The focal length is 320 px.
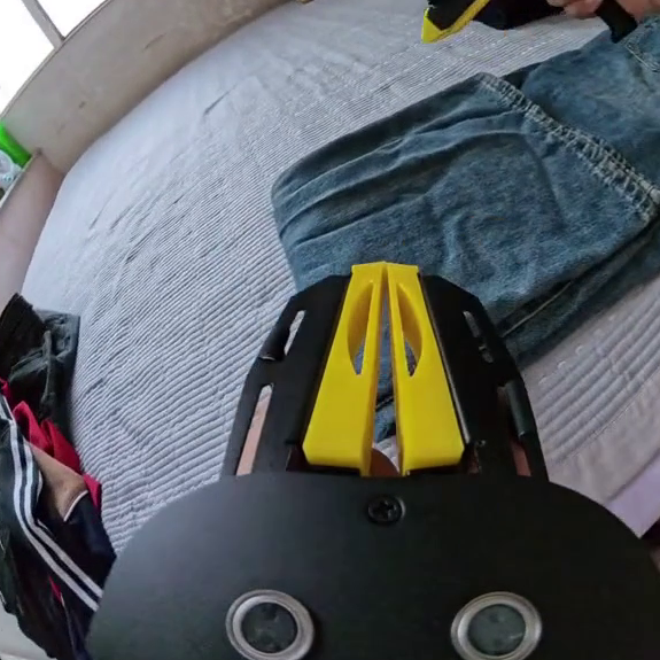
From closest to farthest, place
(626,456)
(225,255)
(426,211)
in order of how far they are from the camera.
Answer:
(626,456) < (426,211) < (225,255)

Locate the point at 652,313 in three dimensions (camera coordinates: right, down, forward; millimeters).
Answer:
(228, 3, 157)

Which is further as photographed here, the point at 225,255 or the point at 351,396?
the point at 225,255

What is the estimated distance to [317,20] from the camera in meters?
0.716

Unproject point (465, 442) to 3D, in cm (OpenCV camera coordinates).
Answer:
(2.9, 2.6, 6.7)

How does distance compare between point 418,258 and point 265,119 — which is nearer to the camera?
point 418,258

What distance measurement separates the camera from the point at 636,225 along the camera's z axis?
0.156 metres

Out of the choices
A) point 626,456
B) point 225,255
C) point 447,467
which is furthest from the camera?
point 225,255

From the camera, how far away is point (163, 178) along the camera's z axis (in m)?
0.617

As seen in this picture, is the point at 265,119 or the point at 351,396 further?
the point at 265,119

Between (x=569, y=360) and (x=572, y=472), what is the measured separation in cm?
7.7

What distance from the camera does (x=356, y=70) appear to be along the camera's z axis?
46.2cm

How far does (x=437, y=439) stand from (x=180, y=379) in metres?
0.333

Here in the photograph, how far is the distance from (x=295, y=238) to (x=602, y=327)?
26.6 cm

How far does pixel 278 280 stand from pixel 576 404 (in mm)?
285

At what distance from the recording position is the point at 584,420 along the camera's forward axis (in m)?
0.169

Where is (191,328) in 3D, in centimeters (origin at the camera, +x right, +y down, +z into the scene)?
(-16.2, 0.4, 36.8)

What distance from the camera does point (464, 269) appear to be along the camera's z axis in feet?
0.669

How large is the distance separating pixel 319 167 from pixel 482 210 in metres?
0.187

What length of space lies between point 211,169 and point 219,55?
98.3 centimetres

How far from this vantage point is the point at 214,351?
336 millimetres

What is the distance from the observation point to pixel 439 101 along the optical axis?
0.269 meters

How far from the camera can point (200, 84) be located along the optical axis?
879 mm
